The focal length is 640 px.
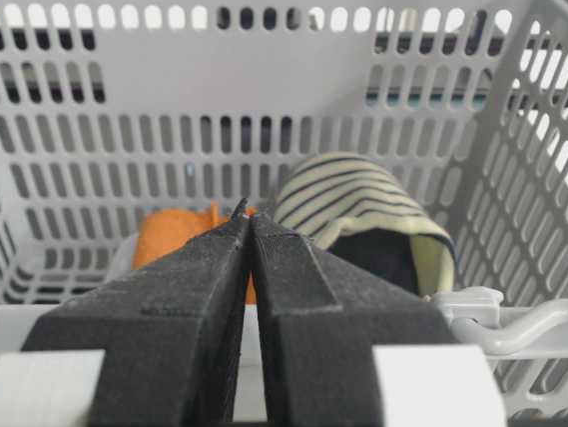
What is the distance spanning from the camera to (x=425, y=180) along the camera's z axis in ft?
1.75

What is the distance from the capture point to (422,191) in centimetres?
54.2

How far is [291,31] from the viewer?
0.44 metres

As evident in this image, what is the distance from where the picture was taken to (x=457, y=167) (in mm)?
531

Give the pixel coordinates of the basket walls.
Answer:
(256, 85)
